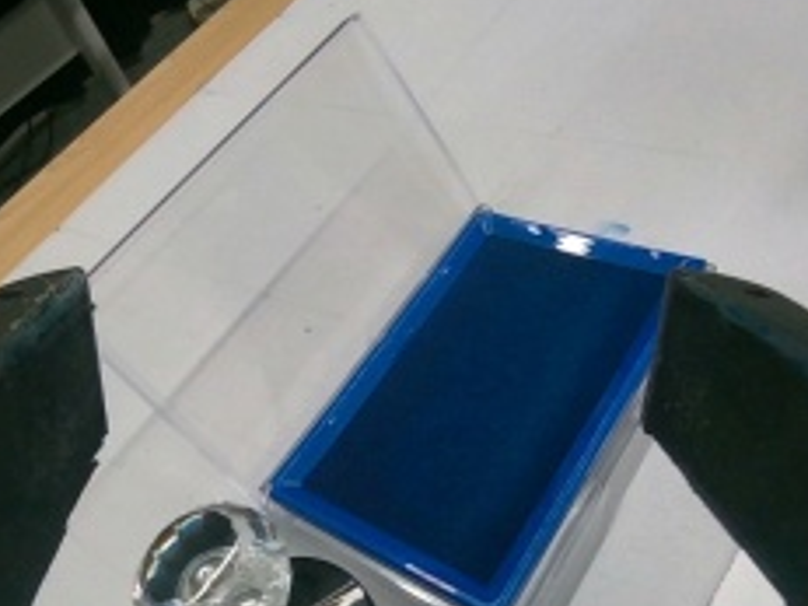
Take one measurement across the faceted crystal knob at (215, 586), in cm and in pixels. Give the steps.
Real span ≈ 3.2 cm
Edges: (134, 586), (288, 586)
Span in pixels = 288 - 134 = 154 px
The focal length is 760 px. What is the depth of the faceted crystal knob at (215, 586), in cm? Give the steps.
Distance from the camera = focal length × real span / span in pixels = 760 × 3.2 / 154 = 15.8 cm
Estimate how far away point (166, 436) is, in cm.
28.4
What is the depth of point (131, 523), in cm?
26.3
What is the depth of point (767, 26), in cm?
32.3
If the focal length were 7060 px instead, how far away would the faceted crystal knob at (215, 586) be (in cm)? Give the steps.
Distance from the camera = focal length × real span / span in pixels = 7060 × 3.2 / 154 = 146.7 cm
